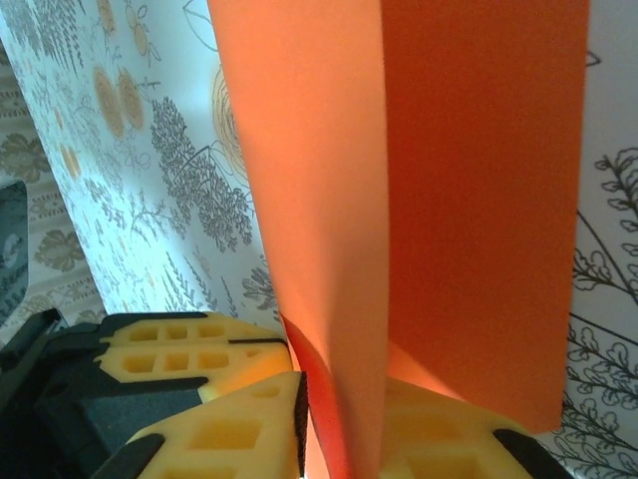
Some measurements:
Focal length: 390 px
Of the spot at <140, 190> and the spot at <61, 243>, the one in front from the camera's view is the spot at <140, 190>.
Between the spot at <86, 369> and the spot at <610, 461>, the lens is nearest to the spot at <610, 461>.
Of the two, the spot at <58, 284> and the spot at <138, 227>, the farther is the spot at <58, 284>.
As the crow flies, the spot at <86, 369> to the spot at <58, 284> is 22.4 in.
